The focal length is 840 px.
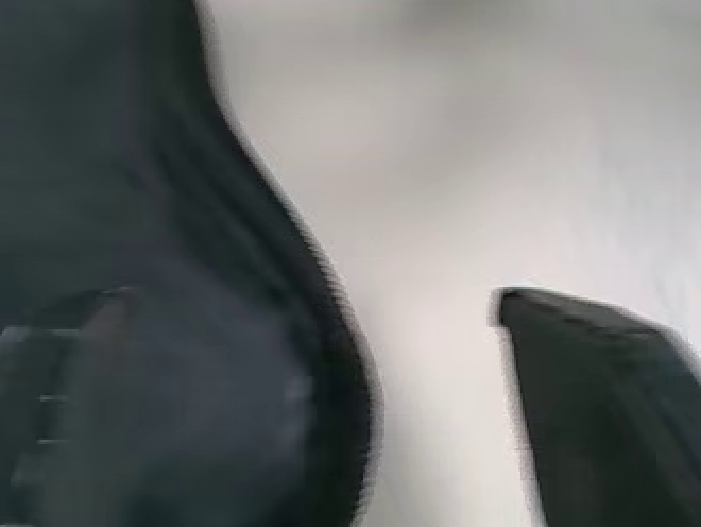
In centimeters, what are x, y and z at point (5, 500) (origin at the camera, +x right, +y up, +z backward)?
(-2.5, -1.8, -6.0)

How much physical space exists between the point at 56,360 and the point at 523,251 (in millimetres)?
125

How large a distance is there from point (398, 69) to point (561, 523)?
0.148m

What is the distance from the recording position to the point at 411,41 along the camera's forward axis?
0.226m

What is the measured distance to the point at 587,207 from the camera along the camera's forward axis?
195 mm

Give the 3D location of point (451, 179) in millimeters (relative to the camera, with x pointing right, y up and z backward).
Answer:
(22, 19, -192)

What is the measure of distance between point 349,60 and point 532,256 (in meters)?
0.072

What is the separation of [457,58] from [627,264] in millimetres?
74

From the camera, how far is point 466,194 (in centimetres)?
19.0

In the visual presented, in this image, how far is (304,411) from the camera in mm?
139

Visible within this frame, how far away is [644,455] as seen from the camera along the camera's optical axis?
0.243 feet

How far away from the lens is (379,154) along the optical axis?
0.631ft

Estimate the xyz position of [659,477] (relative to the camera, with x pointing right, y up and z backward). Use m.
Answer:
(0.025, -0.017, -0.072)

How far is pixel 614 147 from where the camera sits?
0.210 m

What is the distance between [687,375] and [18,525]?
0.194 feet

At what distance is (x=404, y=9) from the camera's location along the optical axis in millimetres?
236

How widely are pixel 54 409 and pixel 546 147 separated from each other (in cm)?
16.1

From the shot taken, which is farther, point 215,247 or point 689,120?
point 689,120

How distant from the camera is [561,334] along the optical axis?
0.094 metres
